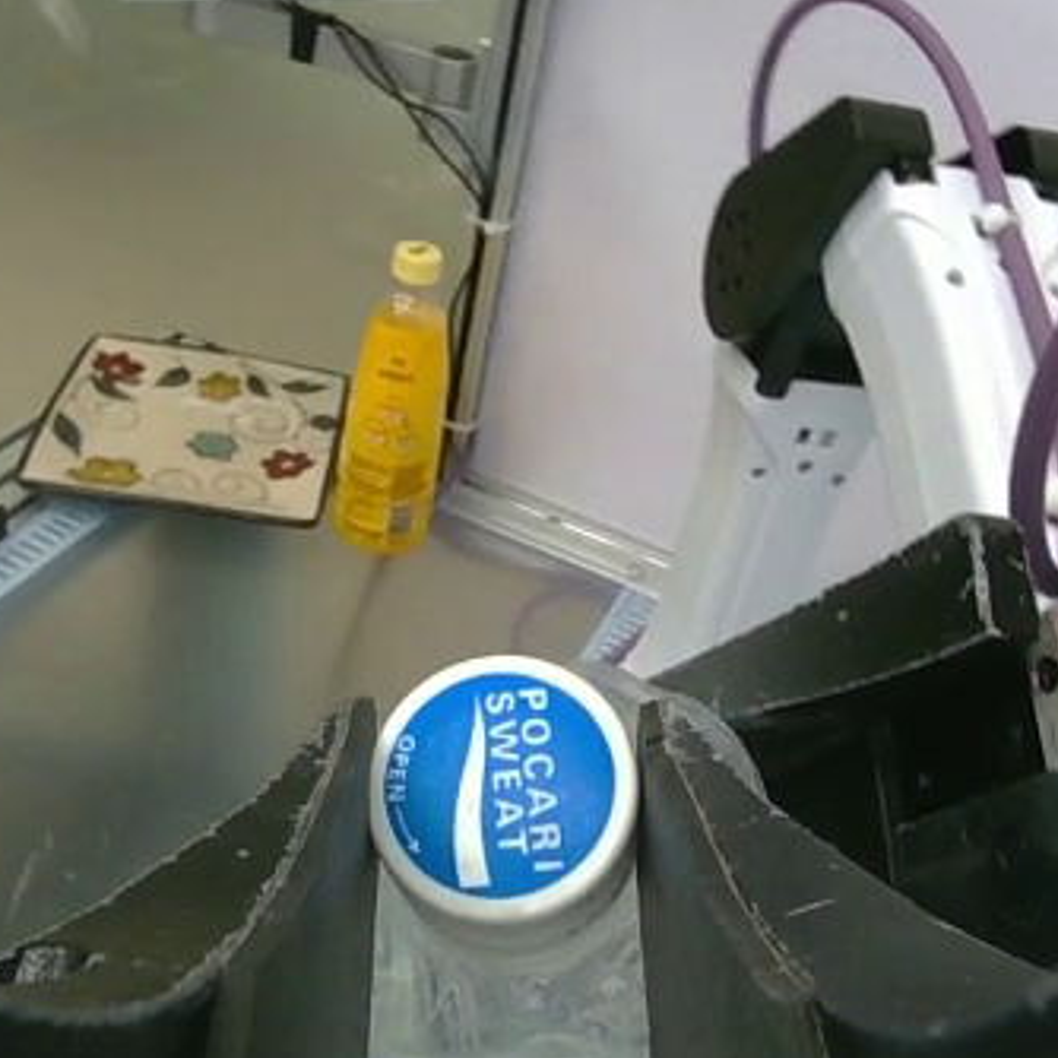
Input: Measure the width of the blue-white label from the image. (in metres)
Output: 0.025
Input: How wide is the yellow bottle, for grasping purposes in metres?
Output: 0.063
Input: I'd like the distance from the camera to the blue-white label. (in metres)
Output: 0.132
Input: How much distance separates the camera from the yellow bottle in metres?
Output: 0.831
